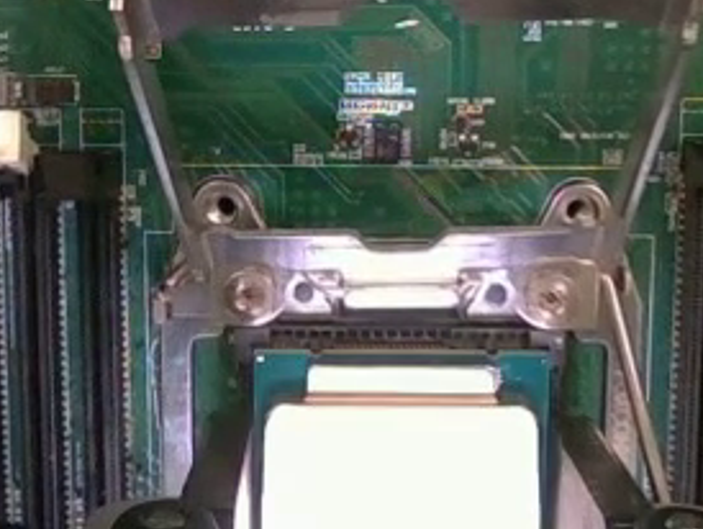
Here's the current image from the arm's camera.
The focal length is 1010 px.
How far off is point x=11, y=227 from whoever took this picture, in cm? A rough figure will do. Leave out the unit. 16
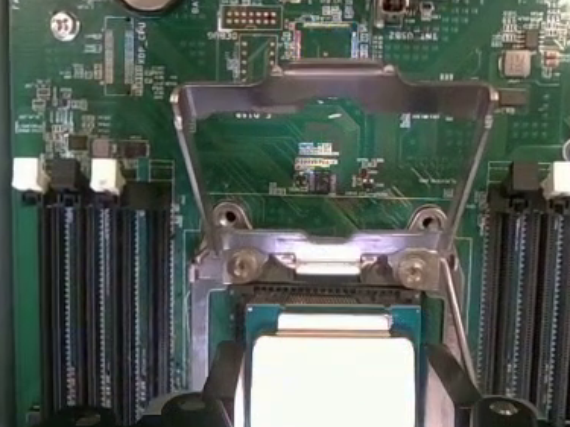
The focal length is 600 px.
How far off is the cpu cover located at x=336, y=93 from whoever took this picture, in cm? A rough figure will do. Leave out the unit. 11
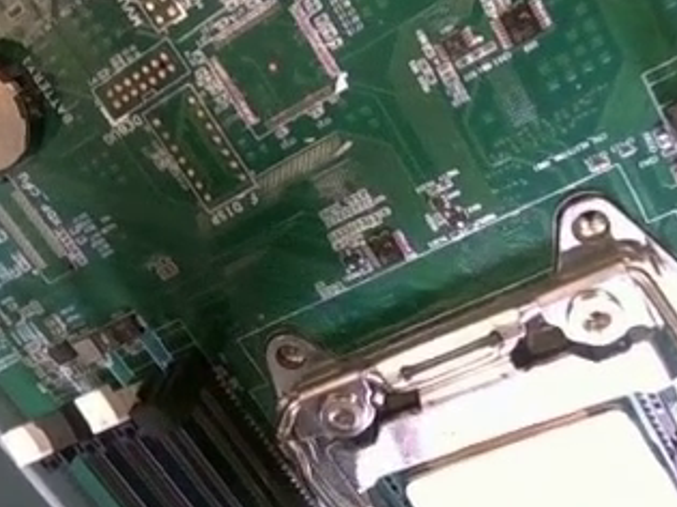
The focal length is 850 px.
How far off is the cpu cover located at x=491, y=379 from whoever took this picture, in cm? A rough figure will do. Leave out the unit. 14
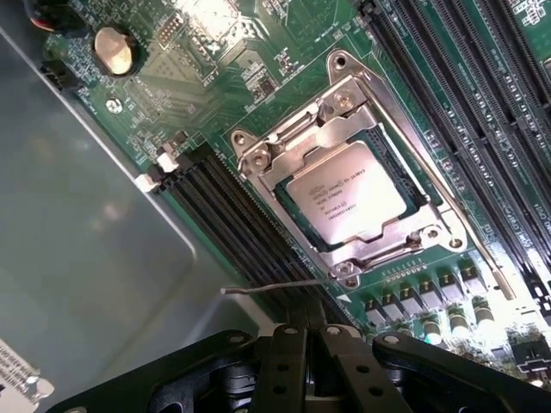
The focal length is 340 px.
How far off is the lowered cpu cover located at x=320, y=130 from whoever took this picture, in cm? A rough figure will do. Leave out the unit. 14
